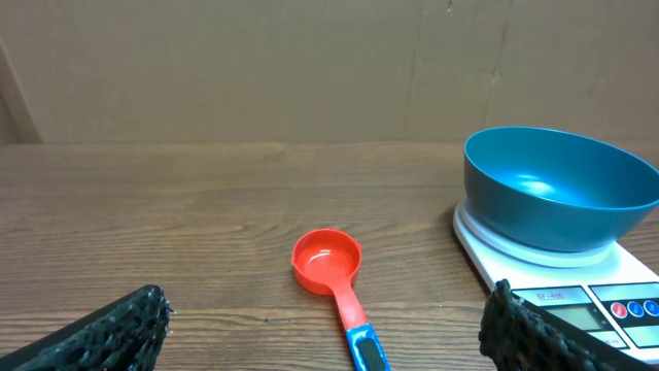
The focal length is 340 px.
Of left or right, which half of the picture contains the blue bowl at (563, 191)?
Right.
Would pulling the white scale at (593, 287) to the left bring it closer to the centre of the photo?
Yes.
